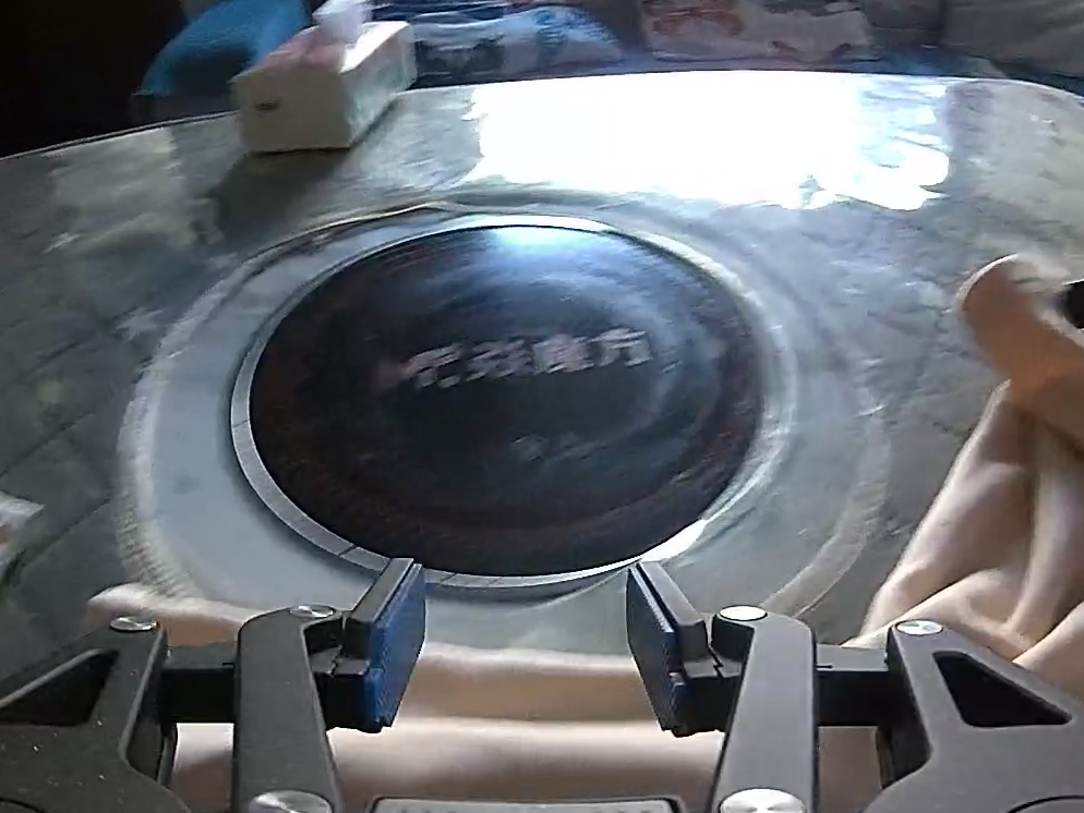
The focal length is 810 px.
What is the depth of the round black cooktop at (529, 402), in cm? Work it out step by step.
Actual span ≈ 20.8 cm
Endpoints: (248, 402), (759, 402)
Span in pixels = 759 - 248 = 511 px
Depth = focal length * actual span / span in pixels = 810 * 20.8 / 511 = 33.0 cm
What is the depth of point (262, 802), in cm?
6.1
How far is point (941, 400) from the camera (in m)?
0.304
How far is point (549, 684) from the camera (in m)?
0.210
